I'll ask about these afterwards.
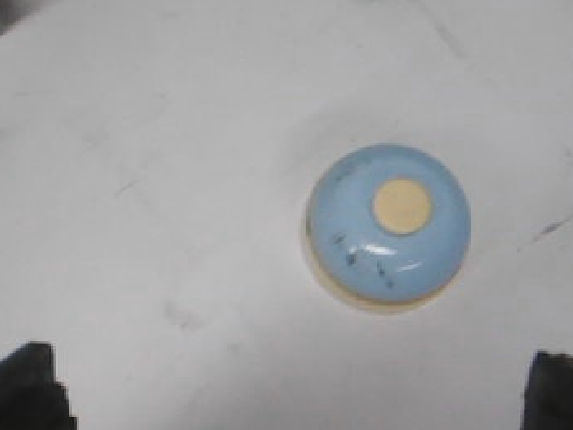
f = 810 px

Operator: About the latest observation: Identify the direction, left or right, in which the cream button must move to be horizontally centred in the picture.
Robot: Left
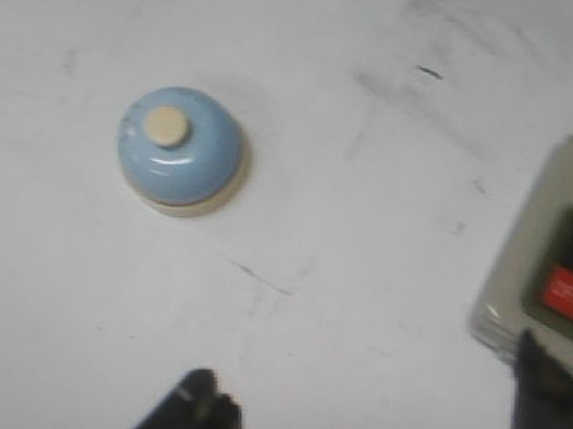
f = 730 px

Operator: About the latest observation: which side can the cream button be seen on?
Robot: Left
